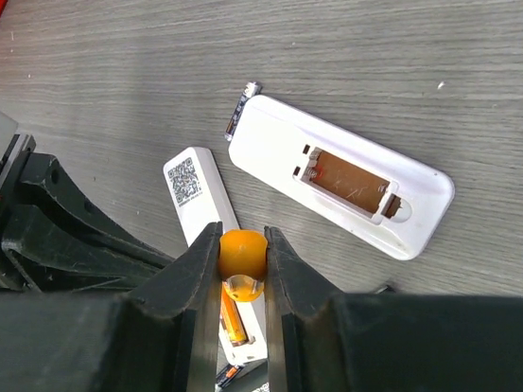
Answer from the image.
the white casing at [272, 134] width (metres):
0.047
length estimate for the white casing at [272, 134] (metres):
0.129
